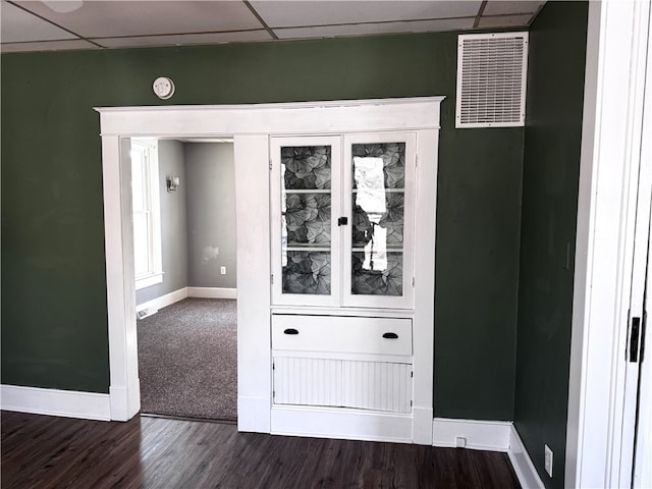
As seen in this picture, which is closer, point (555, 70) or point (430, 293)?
point (555, 70)

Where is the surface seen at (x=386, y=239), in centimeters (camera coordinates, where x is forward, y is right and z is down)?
(271, 37, -3)

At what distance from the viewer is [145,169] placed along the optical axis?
595 centimetres

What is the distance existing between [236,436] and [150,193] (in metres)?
4.16

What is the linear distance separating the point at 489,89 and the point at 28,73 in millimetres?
2958

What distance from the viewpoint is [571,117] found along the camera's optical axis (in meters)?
1.79

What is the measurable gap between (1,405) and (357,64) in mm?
3423

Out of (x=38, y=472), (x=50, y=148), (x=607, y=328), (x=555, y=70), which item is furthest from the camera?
(x=50, y=148)

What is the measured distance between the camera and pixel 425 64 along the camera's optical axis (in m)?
2.56

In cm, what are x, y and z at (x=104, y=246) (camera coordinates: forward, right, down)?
(294, -148, 1)

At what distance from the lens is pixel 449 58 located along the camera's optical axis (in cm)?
253

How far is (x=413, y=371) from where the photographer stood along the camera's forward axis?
270 centimetres

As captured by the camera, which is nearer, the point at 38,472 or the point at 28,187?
the point at 38,472

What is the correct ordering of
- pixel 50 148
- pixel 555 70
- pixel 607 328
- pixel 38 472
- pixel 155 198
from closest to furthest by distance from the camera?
pixel 607 328 → pixel 555 70 → pixel 38 472 → pixel 50 148 → pixel 155 198

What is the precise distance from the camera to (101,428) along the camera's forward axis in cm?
293

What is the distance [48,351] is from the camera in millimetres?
3096

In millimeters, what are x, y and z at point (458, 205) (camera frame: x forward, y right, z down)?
(2592, 782, -231)

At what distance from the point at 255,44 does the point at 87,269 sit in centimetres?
185

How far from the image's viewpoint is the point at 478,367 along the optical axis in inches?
104

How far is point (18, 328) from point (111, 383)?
31.7 inches

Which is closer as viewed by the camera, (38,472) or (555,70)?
(555,70)

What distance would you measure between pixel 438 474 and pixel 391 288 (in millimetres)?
1052

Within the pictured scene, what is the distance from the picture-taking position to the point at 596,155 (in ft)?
5.08
